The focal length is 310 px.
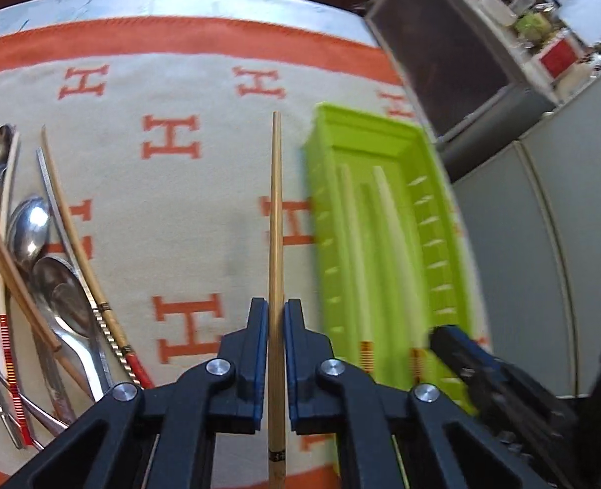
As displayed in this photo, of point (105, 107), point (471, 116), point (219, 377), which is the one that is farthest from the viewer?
point (471, 116)

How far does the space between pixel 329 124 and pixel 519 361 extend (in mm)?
636

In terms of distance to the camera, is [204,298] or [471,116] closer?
[204,298]

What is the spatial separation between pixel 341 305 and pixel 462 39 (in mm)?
726

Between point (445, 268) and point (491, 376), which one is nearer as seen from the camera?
point (491, 376)

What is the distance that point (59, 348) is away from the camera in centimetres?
12.5

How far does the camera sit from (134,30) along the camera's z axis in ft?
0.761

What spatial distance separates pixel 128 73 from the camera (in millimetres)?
215

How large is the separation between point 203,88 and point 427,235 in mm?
240

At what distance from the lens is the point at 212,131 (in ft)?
0.750

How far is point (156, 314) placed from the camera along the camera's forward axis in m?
0.176

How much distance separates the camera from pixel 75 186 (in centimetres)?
17.5

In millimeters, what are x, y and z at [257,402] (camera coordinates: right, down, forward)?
(-10, 42, 73)

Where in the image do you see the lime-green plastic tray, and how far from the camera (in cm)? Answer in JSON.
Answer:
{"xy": [445, 230], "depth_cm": 24.1}

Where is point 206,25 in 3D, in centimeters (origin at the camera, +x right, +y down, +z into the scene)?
(-10.2, -24.5, 26.6)

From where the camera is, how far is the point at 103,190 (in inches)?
7.19

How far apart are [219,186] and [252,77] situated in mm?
128

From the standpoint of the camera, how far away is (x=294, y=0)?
1.155 feet
